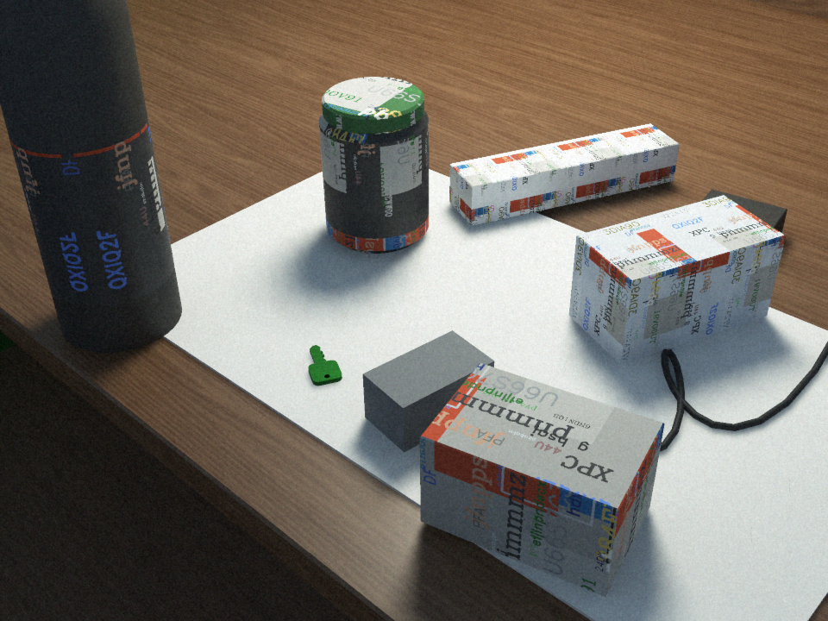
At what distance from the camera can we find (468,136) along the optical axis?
3.245 feet

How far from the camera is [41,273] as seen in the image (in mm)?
795

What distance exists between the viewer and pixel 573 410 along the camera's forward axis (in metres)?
0.549

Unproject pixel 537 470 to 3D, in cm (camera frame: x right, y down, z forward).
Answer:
(6.3, 8.2, 51.2)

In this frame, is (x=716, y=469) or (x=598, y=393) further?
(x=598, y=393)

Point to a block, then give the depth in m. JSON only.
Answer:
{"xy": [418, 386], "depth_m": 0.615}

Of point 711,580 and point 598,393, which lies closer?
point 711,580

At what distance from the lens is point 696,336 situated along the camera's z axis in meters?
0.707

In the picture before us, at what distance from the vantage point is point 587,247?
68.6cm

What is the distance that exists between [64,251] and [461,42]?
0.676 metres

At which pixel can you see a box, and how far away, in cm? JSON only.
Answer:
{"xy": [674, 277], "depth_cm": 66.3}

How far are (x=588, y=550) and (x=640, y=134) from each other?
19.18 inches

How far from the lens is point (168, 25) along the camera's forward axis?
4.143ft

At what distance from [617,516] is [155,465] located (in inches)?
59.24

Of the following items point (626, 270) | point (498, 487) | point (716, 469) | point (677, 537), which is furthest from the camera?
point (626, 270)

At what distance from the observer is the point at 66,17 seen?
1.886ft

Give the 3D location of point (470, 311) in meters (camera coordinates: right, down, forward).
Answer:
(0.042, 0.001, 0.741)

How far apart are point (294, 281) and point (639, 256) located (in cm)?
26.7

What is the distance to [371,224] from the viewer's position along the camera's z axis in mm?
787
